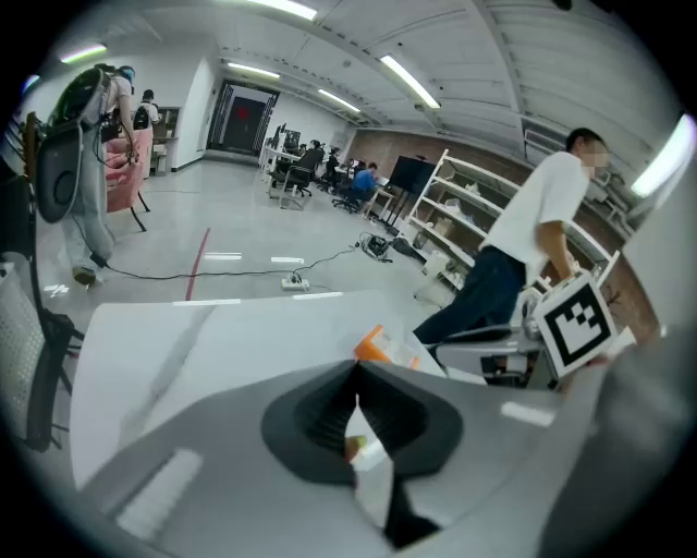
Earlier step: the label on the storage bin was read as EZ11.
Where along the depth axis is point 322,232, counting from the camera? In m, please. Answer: 2.08
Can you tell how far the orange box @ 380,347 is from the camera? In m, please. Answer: 0.40
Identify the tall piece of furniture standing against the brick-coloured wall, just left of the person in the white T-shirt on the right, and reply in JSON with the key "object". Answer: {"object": "white shelving unit"}
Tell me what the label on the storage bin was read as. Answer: The storage bin's label was read as EZ11.
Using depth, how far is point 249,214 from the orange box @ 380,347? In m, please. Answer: 2.07
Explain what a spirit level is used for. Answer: A spirit level is used to check whether a surface is perfectly horizontal or vertical.
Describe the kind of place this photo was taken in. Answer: It is a large indoor workspace, like an open office or lab, with a shiny pale floor and long ceiling lights.
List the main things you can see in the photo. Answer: In view are a white table, an orange and white item, black gripper fingers, a black-and-white square marker, shelves, office chairs, a power strip with a cable, and several people.
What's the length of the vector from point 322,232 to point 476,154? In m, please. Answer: 3.38
